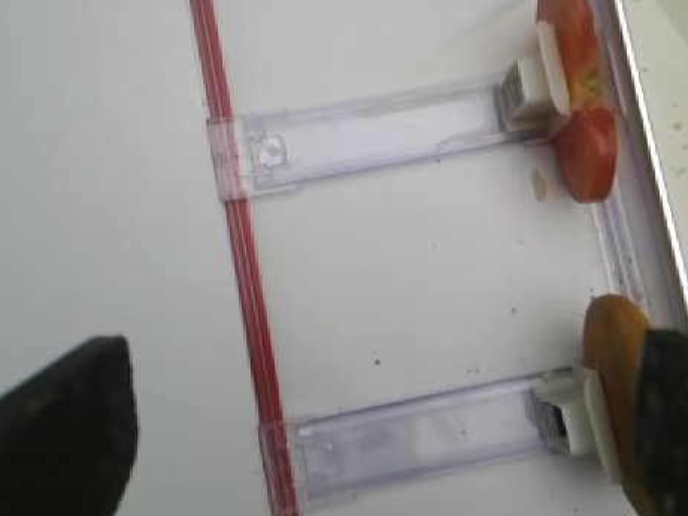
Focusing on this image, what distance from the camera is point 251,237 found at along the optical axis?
13.28 inches

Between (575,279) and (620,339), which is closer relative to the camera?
(620,339)

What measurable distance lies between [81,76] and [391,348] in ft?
0.626

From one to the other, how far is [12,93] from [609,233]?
28.2cm

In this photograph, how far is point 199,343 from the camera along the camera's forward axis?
33.5cm

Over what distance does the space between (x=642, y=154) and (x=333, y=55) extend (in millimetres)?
148

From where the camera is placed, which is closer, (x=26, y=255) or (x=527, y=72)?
(x=527, y=72)

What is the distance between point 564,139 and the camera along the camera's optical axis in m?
0.303

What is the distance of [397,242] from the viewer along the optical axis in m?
0.334

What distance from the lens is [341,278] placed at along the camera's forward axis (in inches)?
13.16

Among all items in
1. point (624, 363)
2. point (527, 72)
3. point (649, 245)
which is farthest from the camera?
point (649, 245)

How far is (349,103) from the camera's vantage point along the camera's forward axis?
1.110 feet

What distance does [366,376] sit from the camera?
13.03 inches

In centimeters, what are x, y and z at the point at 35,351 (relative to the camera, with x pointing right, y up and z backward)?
(-13.7, -4.1, -33.9)

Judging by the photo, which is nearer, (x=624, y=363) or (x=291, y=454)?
(x=624, y=363)

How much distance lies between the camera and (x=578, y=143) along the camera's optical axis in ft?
0.938

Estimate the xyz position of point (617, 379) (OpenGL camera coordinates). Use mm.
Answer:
(97, -43, -260)

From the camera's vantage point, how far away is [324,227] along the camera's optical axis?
0.336 meters

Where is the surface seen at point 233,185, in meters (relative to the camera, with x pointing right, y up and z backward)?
(-0.051, 0.033, -0.339)

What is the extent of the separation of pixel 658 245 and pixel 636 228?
12 millimetres

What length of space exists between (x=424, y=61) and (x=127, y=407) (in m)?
0.256

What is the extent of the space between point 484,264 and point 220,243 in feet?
0.397

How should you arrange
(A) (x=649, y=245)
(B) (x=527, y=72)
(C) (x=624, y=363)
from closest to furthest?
1. (C) (x=624, y=363)
2. (B) (x=527, y=72)
3. (A) (x=649, y=245)
